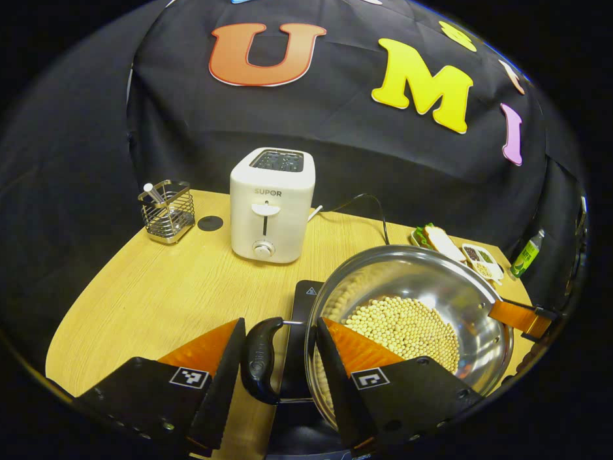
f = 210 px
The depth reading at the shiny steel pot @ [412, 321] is 20.7 centimetres.
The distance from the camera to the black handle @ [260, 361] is 10.1 centimetres.
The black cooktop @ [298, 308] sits 22.2 centimetres from the camera.
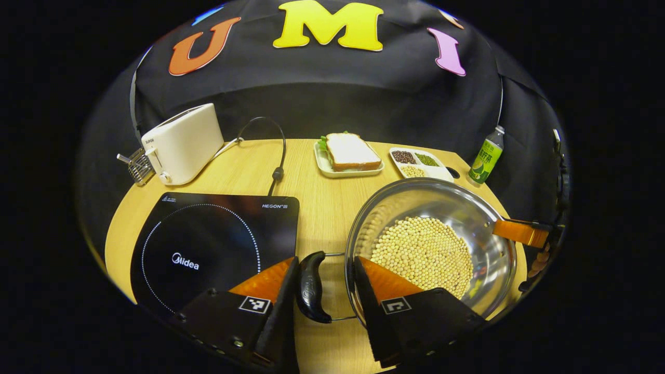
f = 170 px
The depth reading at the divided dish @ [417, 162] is 34.5 centimetres.
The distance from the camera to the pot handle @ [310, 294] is 9.9 centimetres.
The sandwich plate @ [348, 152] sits 33.0 centimetres from the camera.
